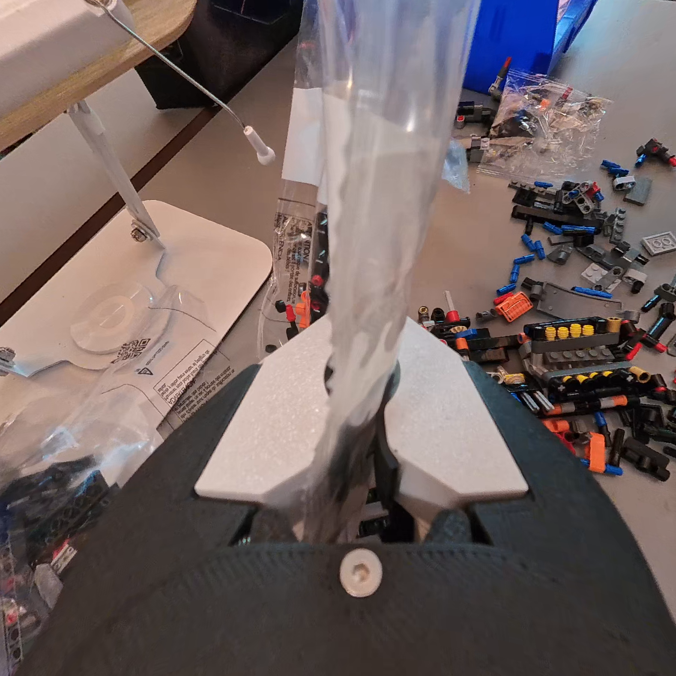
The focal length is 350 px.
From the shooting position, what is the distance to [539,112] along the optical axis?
29.4 cm

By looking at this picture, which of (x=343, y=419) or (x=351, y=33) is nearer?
(x=351, y=33)

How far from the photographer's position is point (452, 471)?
0.066 m

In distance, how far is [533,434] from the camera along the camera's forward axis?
0.071 meters

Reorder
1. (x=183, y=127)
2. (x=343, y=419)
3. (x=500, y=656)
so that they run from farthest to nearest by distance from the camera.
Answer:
(x=183, y=127) → (x=343, y=419) → (x=500, y=656)

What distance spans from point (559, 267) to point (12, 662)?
1.327ft

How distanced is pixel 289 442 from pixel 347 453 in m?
0.014

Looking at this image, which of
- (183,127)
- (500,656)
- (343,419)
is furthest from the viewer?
(183,127)

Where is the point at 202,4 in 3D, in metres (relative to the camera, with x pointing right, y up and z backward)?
(-0.129, 0.322, -0.341)

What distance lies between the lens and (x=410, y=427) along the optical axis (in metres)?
0.075

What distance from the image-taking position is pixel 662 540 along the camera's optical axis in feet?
0.593

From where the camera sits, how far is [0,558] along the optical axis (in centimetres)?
20.7

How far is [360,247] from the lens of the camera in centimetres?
6.2

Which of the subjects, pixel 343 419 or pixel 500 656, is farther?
pixel 343 419

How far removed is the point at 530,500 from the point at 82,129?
26.5 centimetres

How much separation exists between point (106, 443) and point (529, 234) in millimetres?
350

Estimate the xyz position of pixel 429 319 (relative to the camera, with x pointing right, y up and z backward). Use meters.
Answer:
(0.070, 0.014, -0.251)

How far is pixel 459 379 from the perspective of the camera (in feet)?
0.286

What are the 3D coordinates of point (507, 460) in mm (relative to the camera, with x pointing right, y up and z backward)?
(34, -25, -67)

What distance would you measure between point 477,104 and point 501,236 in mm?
180

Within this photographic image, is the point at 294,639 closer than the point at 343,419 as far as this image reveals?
Yes

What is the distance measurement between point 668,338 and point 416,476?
27.3cm

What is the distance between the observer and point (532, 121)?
29.6 centimetres
